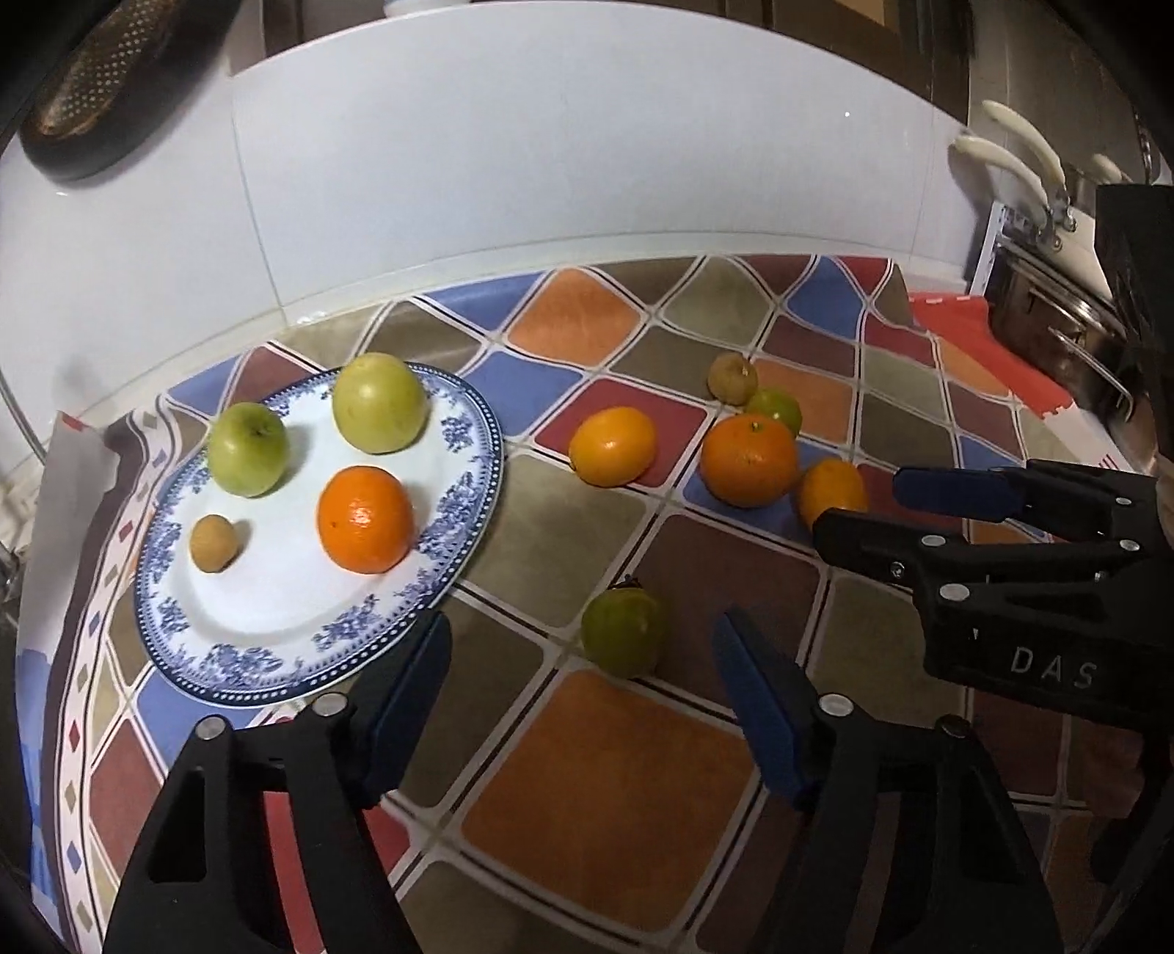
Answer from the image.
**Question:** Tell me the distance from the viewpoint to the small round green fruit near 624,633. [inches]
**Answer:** 5.0

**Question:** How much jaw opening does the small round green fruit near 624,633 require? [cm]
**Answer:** 2.6

